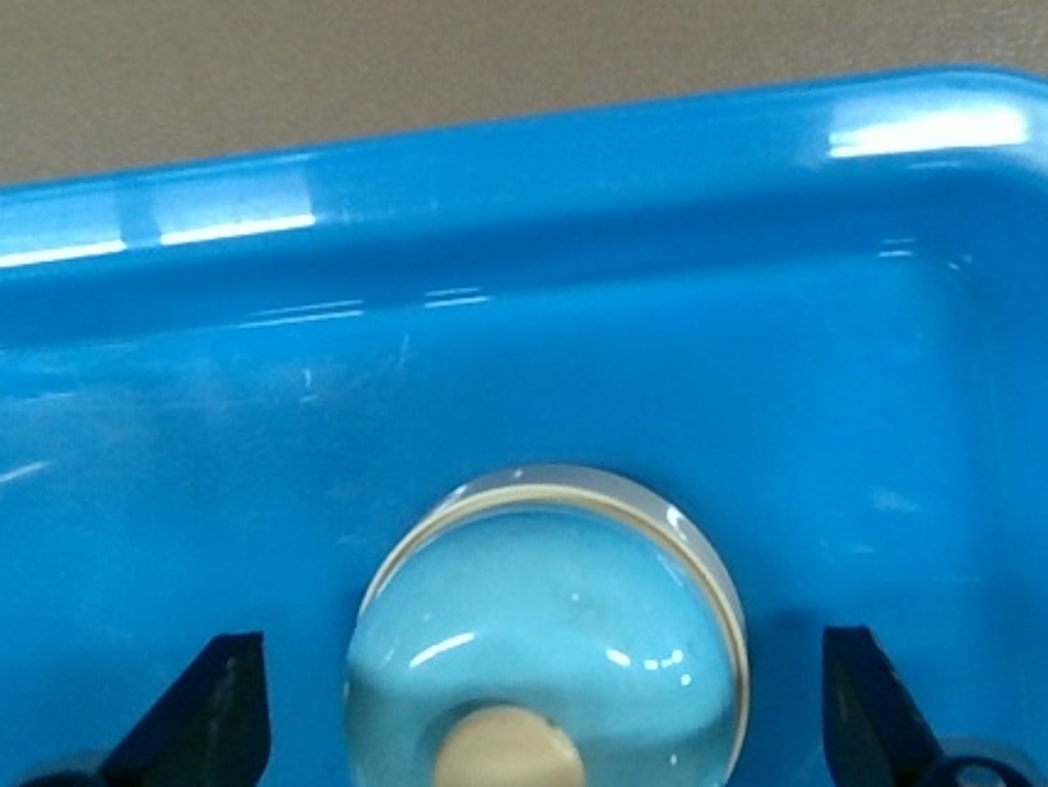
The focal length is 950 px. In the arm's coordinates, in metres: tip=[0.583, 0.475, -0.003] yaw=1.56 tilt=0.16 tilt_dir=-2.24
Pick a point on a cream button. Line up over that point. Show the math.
Cream button: pixel (506, 773)
Where the gripper would land: (544, 646)
Gap right in the image: about 0.004 m
Gap up in the image: about 0.001 m
Image right, in the arm's axes = (cos(yaw), sin(yaw)) = (cos(1.56), sin(1.56)) = (0.011, 1.000)
Image up, in the arm's axes = (-sin(yaw), cos(yaw)) = (-1.000, 0.011)
Move = gap right * image right + gap up * image up = 0.004 * (0.011, 1.000) + 0.001 * (-1.000, 0.011) = (-0.001, 0.004) m
Target = tip + move = (0.583, 0.475) + (-0.001, 0.004) = (0.582, 0.479) m
Distance to move = sqrt((-0.001)^2 + 0.004^2) = 0.004 m
Lined up before the move (within 0.02 m)? 0.004 < 0.02, so yes
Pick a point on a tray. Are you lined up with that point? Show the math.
Tray: pixel (902, 323)
Where the gripper would land: (544, 646)
Gap right in the image: about 0.060 m
Gap up in the image: about 0.056 m
Image right, in the arm's axes = (cos(yaw), sin(yaw)) = (cos(1.56), sin(1.56)) = (0.011, 1.000)
Image up, in the arm's axes = (-sin(yaw), cos(yaw)) = (-1.000, 0.011)
Move = gap right * image right + gap up * image up = 0.060 * (0.011, 1.000) + 0.056 * (-1.000, 0.011) = (-0.055, 0.061) m
Target = tip + move = (0.583, 0.475) + (-0.055, 0.061) = (0.528, 0.536) m
Distance to move = sqrt((-0.055)^2 + 0.061^2) = 0.082 m
Lined up (within 0.02 m)? 0.082 >= 0.02, so no
